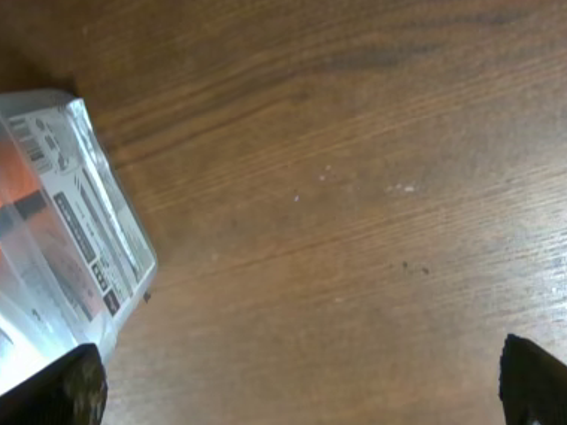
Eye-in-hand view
Seen from the wrist camera, the container at x=41, y=297 is offset from the fingertips by 0.086 meters to the left.
The along-axis distance from the fingertips to the container at x=41, y=297 works out to 0.067 meters.
